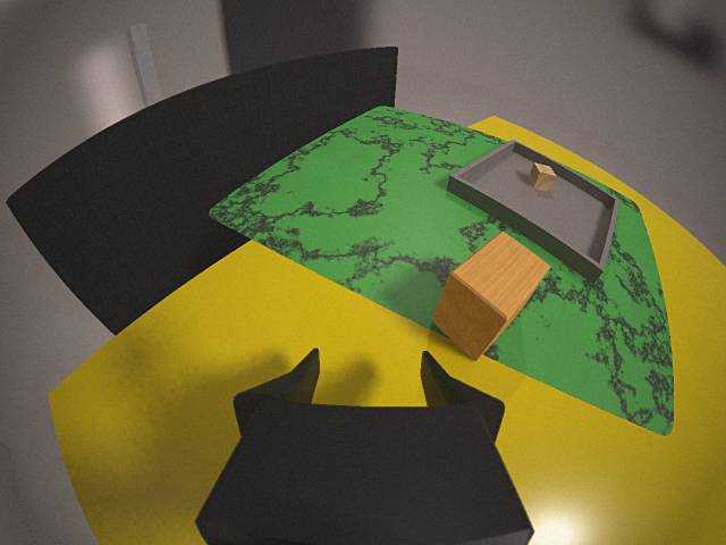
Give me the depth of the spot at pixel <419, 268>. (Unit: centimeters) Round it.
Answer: 27cm
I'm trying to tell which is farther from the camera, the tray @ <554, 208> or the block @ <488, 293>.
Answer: The tray
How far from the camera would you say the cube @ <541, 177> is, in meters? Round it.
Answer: 0.36m
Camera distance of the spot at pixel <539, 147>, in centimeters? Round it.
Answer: 49cm
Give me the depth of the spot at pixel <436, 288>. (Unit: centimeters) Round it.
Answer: 26cm
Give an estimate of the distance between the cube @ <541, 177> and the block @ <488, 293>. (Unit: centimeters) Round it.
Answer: 29cm
